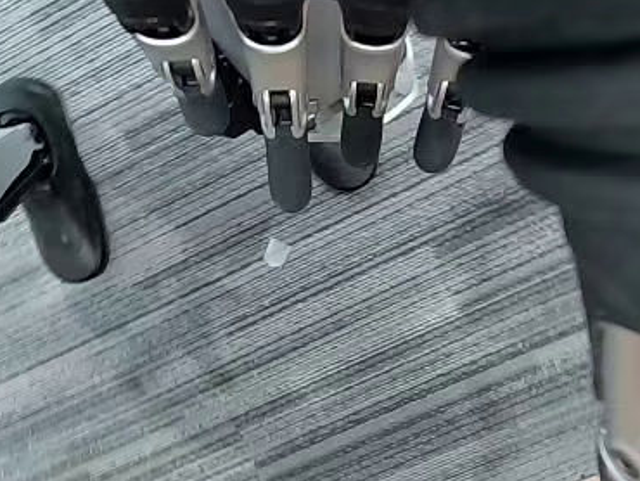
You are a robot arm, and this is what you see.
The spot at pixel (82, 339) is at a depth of 0.52 metres.
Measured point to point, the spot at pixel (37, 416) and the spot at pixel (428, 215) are 0.43 metres apart.
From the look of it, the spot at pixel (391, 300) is 0.50 metres from the camera.
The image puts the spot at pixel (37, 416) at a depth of 0.52 metres.
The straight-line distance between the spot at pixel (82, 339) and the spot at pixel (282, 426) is 0.21 metres.
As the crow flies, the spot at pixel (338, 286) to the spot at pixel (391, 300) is 0.05 metres.
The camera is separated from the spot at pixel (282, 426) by 0.51 metres.
